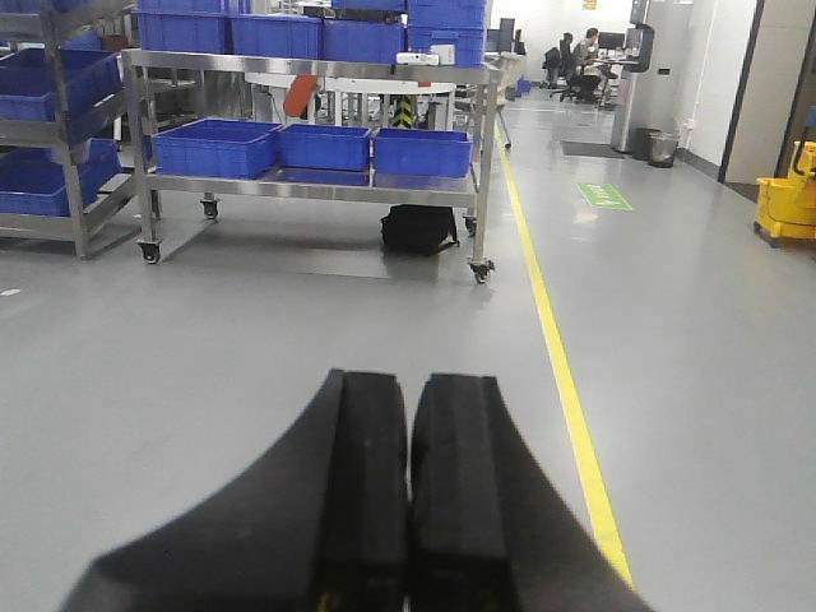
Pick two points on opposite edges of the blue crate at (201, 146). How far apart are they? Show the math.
True size ≈ 48.8 cm
Edge pixels: (154, 144), (275, 151)
Apparent size = sqrt((275 - 154)^2 + (151 - 144)^2) = 121 px
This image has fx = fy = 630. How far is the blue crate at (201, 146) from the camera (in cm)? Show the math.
Distance = focal length * true size / apparent size = 630 * 48.8 / 121 = 254.1 cm
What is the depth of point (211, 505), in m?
0.075
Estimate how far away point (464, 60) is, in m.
2.400
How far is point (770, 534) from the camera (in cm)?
141.1
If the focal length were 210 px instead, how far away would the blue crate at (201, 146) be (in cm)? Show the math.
Distance = focal length * true size / apparent size = 210 * 48.8 / 121 = 84.7 cm
